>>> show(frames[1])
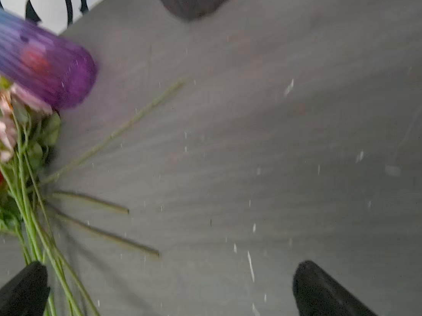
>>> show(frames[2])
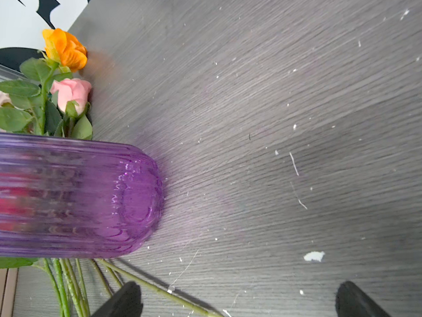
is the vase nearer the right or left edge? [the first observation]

left

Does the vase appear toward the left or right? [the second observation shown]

left

